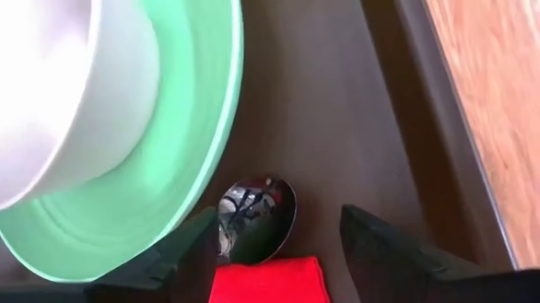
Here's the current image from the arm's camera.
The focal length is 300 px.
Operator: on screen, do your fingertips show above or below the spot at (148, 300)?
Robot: Above.
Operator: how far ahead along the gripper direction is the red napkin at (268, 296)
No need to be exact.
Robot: 0.02 meters.
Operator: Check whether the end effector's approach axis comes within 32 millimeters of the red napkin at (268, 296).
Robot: No.
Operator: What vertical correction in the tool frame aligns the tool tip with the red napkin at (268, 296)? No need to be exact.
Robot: 0.06 meters down.
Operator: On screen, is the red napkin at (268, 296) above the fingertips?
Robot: No.
